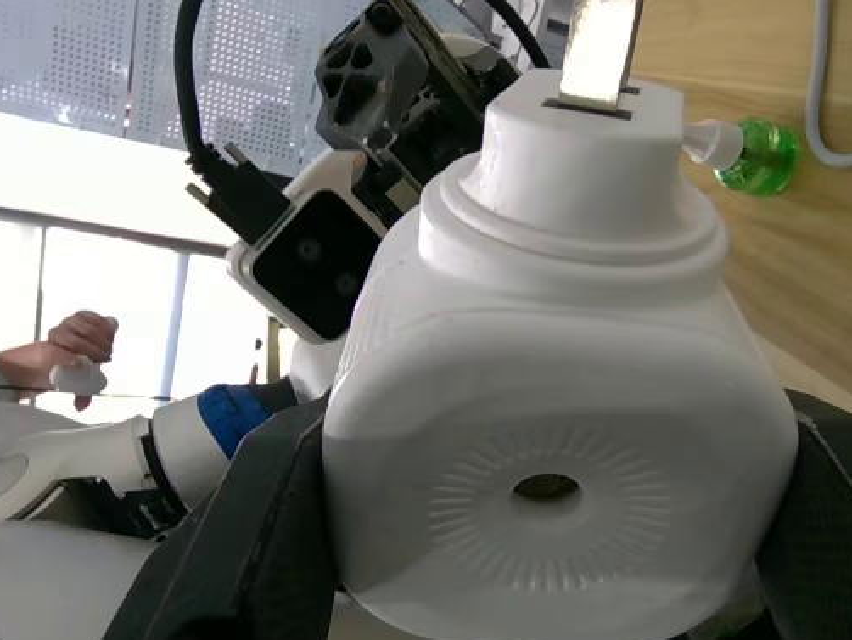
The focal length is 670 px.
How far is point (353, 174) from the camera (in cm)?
19.9
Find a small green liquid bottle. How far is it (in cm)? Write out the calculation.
Pixel: (764, 168)
Edges: (747, 193), (771, 122)
Span in the image = √((771 - 747)² + (193 - 122)²) = 75 px
Real span ≈ 4.3 cm
Depth = focal length · real span / span in the image = 670 · 4.3 / 75 = 38.4 cm
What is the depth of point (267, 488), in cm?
6.9
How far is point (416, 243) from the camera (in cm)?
8.5
